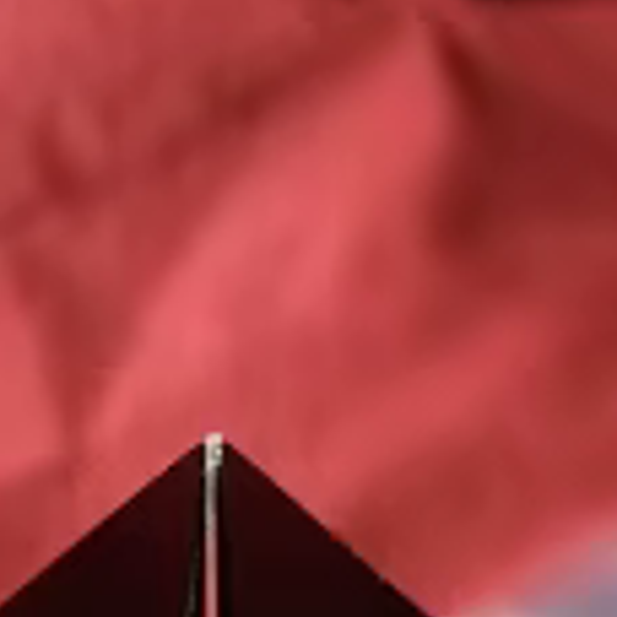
I'm wondering how far pixel (473, 332) is from pixel (462, 67). Report lengths in cm. Number only.
Answer: 5.8
Find the distance between pixel (484, 478) and the camera. Report lengths in cm. Number only.
Answer: 30.0
Work out which of pixel (462, 67) and pixel (13, 441) is closer to the camera.
Answer: pixel (13, 441)
camera to pixel (511, 359) distance pls
Report lengths in cm. Number only.
Answer: 29.5
